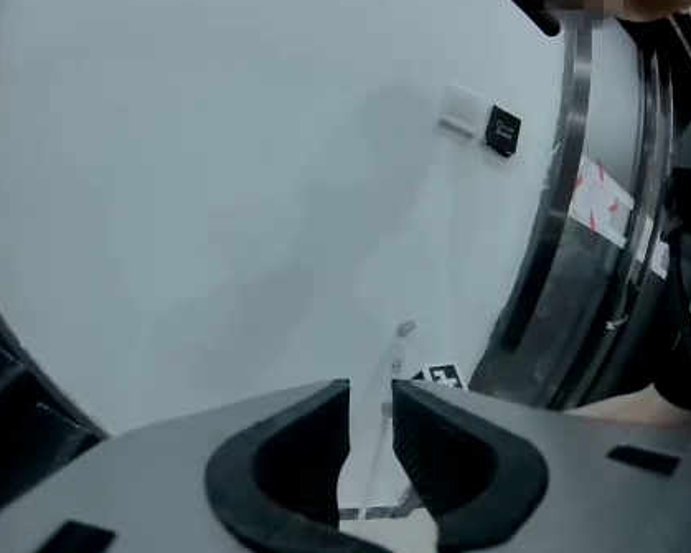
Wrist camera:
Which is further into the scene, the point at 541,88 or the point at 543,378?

The more distant is the point at 543,378.

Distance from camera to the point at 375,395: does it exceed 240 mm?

yep

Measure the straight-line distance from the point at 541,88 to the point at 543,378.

roughly 1219 mm

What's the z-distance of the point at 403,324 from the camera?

526 mm or so.

